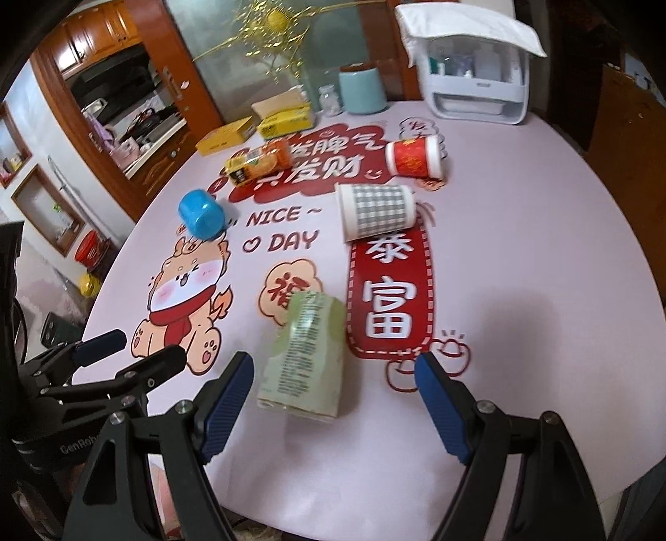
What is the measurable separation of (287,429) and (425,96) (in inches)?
26.87

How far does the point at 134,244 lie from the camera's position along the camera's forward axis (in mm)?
487

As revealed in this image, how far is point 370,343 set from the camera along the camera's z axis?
0.240 metres

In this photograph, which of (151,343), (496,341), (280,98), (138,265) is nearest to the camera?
(496,341)

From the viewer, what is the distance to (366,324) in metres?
0.251

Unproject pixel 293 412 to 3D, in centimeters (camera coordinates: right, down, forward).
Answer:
(-3.0, 9.1, 16.8)

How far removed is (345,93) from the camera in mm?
497

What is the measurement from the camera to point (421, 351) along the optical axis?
224mm

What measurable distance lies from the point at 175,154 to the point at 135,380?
6.053 ft

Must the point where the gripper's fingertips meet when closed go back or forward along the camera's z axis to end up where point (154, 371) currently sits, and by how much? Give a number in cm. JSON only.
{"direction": "back", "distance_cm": 1.9}

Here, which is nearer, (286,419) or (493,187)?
(286,419)

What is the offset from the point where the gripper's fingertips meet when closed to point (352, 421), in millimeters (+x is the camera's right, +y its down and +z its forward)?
(16, 84, 75)

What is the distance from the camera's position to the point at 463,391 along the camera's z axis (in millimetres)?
82

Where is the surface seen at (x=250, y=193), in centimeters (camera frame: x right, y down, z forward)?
(-15.6, -17.3, 43.6)

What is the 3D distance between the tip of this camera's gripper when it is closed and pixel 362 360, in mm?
112

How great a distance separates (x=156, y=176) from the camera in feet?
3.946

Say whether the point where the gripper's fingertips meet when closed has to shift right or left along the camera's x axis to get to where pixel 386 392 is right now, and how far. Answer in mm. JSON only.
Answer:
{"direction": "right", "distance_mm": 46}

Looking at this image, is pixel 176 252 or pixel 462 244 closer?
pixel 462 244

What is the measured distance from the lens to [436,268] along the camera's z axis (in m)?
0.265

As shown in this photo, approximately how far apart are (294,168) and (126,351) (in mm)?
452

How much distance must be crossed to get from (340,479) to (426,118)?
2.174ft

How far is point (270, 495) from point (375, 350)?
0.595 feet

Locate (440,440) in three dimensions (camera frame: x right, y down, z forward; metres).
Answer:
(0.092, 0.133, 0.176)

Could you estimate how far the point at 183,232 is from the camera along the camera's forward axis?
0.434 meters

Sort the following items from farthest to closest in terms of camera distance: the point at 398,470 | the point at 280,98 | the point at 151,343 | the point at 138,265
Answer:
the point at 280,98, the point at 138,265, the point at 151,343, the point at 398,470

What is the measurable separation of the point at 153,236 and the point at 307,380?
20.78 inches

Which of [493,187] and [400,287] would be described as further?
[493,187]
